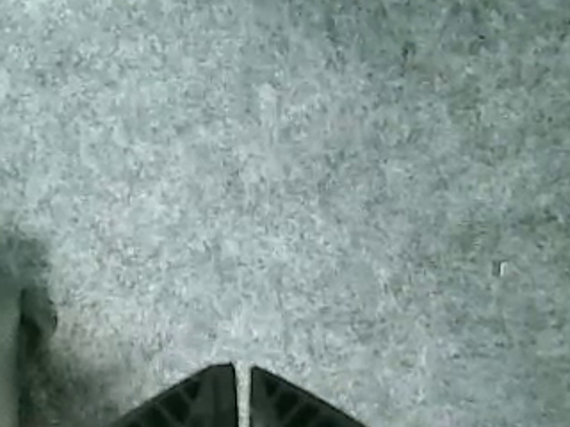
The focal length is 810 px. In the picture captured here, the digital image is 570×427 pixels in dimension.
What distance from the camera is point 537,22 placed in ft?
0.591

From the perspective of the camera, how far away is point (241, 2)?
0.583ft

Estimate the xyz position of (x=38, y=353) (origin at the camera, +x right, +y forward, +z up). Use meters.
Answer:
(-0.065, 0.212, -0.037)

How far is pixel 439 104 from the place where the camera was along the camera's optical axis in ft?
0.618

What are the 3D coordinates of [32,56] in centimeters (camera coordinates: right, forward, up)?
(-5.6, 18.2, 3.5)

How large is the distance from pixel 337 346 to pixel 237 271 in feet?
0.115

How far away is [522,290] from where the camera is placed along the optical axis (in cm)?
21.1

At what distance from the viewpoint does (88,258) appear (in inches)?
8.00

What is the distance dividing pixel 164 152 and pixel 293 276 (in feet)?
0.151

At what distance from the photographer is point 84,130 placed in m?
0.189

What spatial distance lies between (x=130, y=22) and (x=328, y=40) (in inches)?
1.72

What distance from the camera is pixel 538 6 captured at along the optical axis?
179mm

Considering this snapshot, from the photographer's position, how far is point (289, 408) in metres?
0.123

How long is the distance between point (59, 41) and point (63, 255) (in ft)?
0.176

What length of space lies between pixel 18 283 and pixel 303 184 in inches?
3.03

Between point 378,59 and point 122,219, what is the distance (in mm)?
73

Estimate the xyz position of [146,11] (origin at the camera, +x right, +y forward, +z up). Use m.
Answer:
(-0.030, 0.178, 0.044)

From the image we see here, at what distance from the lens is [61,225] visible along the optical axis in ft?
0.654
